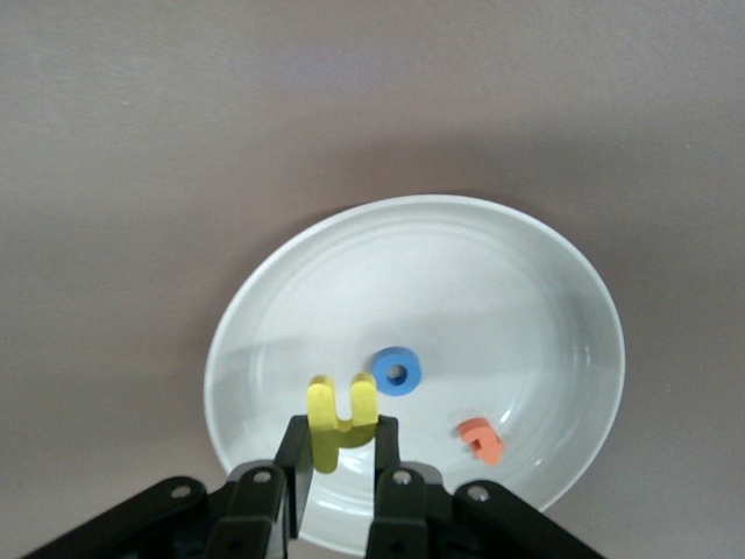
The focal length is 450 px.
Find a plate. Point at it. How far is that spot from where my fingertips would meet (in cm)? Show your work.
Where the fingertips would meet: at (345, 445), depth ≈ 16.4 cm
Plate: at (461, 280), depth ≈ 21.5 cm
Forward = object depth - fingertip depth = 21.5 - 16.4 = 5.1 cm
Right of the fingertips ≈ 5.2 cm
Down from the fingertips ≈ -6.0 cm
Total distance = √(forward² + right² + down²) = √(5.1² + 5.2² + (-6.0)²) = 9.4 cm
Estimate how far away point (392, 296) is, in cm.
21.6
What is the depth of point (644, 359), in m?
0.244
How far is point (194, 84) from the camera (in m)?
0.184
